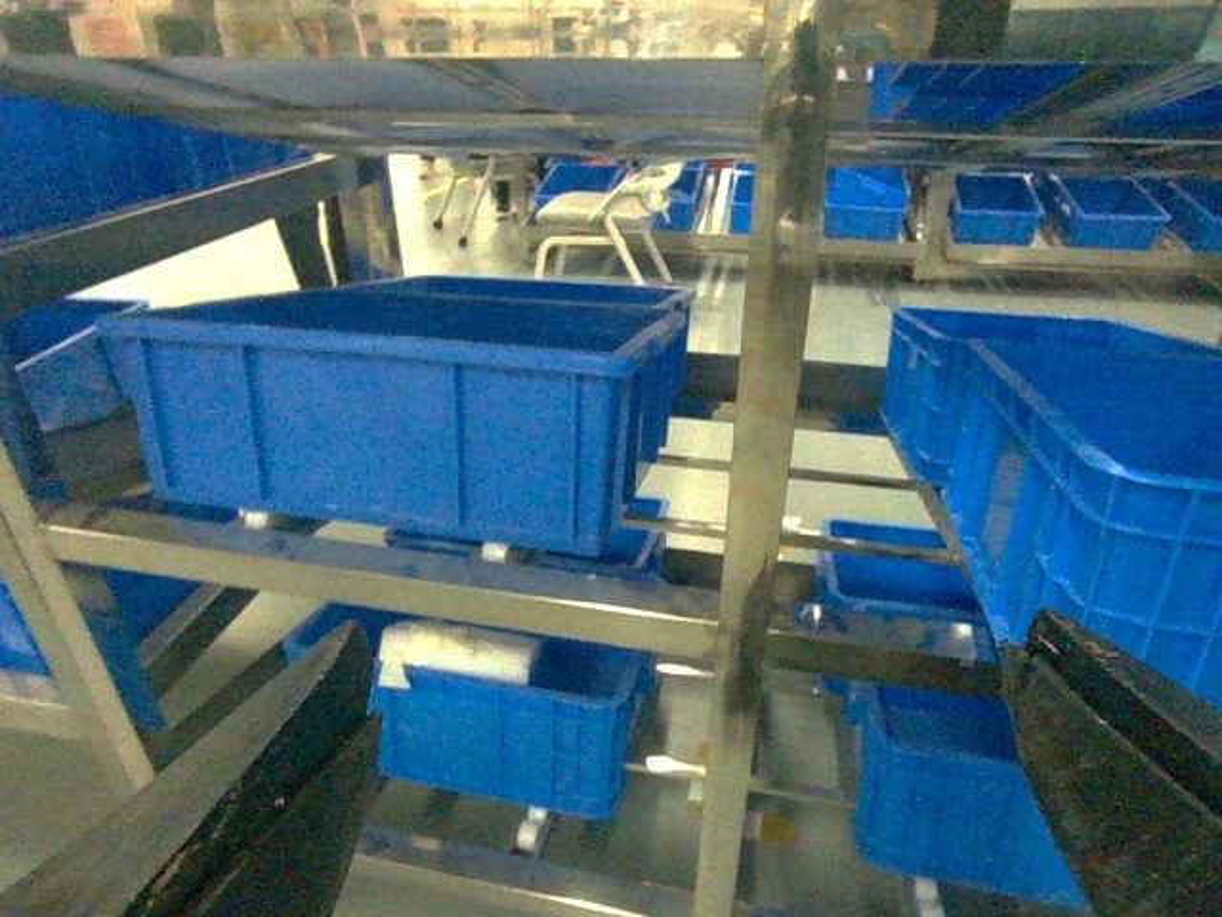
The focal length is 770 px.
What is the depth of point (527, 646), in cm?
90.6
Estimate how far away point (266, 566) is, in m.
0.646
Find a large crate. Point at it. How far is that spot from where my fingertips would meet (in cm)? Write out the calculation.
Where the fingertips would meet: pixel (694, 650), depth ≈ 10.0 cm
Large crate: pixel (430, 415), depth ≈ 62.0 cm
Ahead = object depth − fingertip depth = 62.0 − 10.0 = 52.0 cm
Right of the fingertips ≈ -16.7 cm
Down from the fingertips ≈ -7.2 cm
Distance = √(ahead² + right² + down²) = √(52.0² + (-16.7)² + (-7.2)²) = 55.1 cm
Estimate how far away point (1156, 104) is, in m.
0.532
